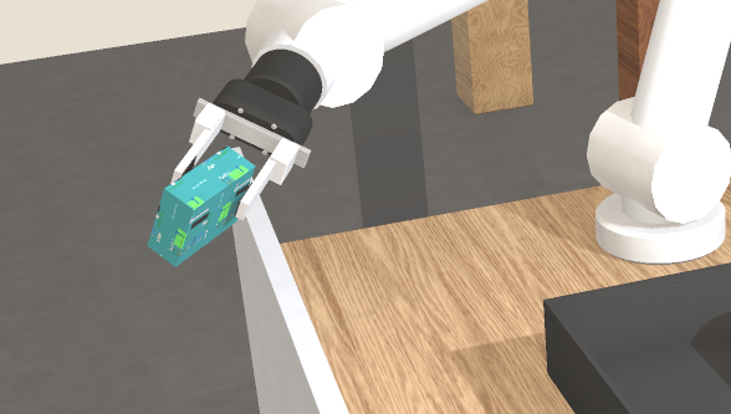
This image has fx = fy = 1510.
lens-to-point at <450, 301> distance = 1.50 m
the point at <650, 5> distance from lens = 2.65 m
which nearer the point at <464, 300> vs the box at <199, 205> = the box at <199, 205>
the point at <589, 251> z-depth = 1.57 m
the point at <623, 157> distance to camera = 1.51 m
